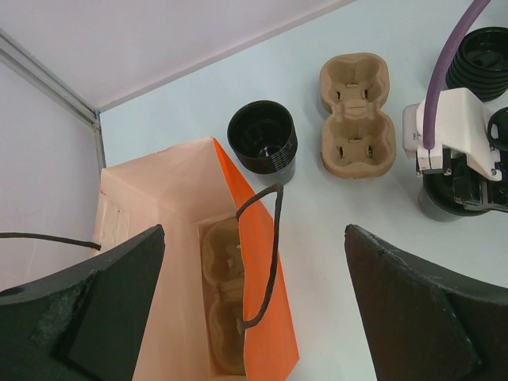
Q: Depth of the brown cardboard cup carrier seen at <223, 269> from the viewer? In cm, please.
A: 45.9 centimetres
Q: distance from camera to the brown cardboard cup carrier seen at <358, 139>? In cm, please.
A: 49.8 centimetres
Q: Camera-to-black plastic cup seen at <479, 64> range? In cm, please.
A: 45.5 centimetres
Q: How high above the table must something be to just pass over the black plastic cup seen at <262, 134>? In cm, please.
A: 13.4 centimetres
